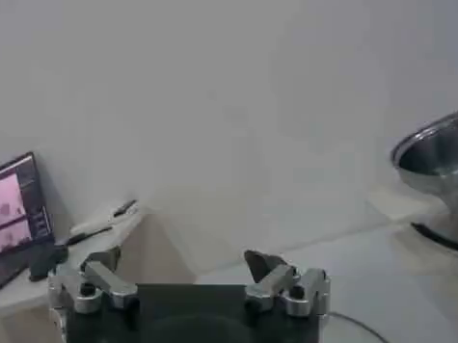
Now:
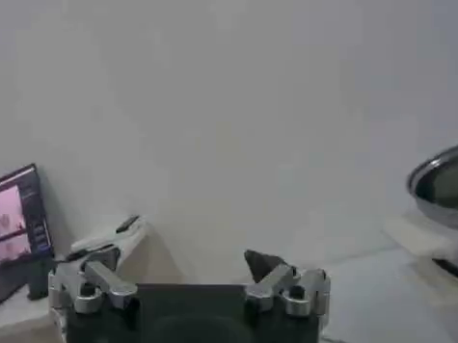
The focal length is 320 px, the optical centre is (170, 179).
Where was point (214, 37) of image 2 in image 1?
[205, 18]
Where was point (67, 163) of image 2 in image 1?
[64, 150]
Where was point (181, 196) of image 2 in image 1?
[177, 179]
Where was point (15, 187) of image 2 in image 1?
[14, 175]
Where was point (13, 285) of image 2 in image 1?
[15, 270]
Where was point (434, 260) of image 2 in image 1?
[413, 226]
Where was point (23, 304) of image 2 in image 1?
[24, 286]
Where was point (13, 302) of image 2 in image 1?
[15, 284]
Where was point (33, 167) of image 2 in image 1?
[31, 155]
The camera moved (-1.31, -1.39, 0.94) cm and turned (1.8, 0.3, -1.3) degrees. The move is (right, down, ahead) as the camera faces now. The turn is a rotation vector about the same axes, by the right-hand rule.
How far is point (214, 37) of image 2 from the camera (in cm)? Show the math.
Match in image 1: (205, 18)
Lens distortion: small
Corrected for the turn = (205, 18) rotated by (-1.8, -0.3, 1.3) degrees = (206, 31)
Disparity in x = 206 − 214 = -8 px, too small to triangulate
Depth by eye ≈ 63.4 cm
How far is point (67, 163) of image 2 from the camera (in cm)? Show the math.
Match in image 1: (64, 150)
Lens distortion: small
Corrected for the turn = (64, 150) rotated by (-1.8, -0.3, 1.3) degrees = (63, 158)
Disparity in y = 158 − 163 = -5 px, too small to triangulate
Depth by eye ≈ 79.5 cm
